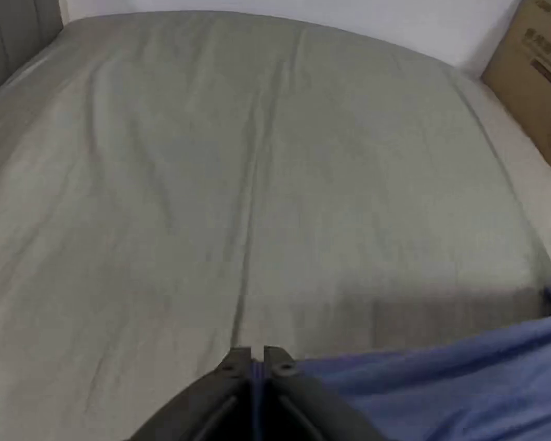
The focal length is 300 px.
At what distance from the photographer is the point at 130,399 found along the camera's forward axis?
19.0 centimetres

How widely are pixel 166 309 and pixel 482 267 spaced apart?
394 millimetres

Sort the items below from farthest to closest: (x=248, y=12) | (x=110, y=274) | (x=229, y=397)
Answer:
(x=248, y=12) > (x=110, y=274) > (x=229, y=397)

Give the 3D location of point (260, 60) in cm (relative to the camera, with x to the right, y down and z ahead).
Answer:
(-2.6, -32.2, 53.9)

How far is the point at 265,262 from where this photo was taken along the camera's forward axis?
28.6 cm

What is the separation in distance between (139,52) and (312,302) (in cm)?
57.4

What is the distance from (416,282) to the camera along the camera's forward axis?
0.306 meters

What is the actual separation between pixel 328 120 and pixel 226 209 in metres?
0.242

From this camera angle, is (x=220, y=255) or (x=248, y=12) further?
(x=248, y=12)

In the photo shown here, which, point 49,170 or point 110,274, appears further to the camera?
point 49,170

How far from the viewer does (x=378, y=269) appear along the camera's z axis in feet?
1.005

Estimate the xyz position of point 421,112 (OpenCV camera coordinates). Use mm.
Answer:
(305, -224, 545)

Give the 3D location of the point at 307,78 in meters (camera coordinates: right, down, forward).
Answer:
(0.065, -0.270, 0.523)

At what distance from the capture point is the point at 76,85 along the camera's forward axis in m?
0.411

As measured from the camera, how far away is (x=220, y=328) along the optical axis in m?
0.241

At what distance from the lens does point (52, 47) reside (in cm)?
50.9

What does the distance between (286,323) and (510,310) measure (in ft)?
1.040

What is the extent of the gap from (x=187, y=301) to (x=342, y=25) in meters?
0.928

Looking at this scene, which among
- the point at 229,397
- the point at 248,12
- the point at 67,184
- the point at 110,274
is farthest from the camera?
the point at 248,12

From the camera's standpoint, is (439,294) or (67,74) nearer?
(439,294)

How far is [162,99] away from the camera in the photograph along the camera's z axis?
1.345 feet

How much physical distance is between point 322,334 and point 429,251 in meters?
0.180

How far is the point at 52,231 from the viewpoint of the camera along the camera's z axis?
0.256 m
